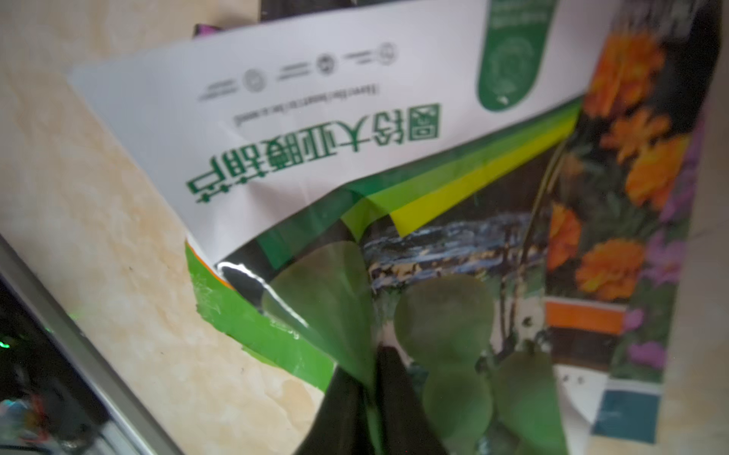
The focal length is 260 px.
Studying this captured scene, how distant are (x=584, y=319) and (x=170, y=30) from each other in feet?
0.763

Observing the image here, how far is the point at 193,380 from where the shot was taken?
0.607ft

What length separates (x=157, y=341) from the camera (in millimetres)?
188

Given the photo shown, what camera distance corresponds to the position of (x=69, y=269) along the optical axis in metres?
0.203

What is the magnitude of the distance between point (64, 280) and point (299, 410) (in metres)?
0.219

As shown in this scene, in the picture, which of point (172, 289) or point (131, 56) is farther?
point (172, 289)

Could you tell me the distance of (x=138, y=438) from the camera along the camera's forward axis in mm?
211

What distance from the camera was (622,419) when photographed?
0.108 meters

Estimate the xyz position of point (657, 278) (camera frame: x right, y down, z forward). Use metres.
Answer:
(0.108, 0.019, 0.094)

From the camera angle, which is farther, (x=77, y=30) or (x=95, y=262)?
(x=95, y=262)

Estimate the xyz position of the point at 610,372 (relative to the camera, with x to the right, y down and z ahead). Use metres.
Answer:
(0.101, 0.057, 0.105)

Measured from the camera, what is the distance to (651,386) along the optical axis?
0.102 meters

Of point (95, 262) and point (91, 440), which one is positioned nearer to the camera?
point (95, 262)

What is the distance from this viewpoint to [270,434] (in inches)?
6.81

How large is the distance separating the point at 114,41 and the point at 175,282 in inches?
5.40

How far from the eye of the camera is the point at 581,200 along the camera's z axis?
0.093 metres

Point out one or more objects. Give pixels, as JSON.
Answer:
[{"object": "glossy green flower-printed seed bag", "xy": [315, 298]}]

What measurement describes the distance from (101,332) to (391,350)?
0.255 meters
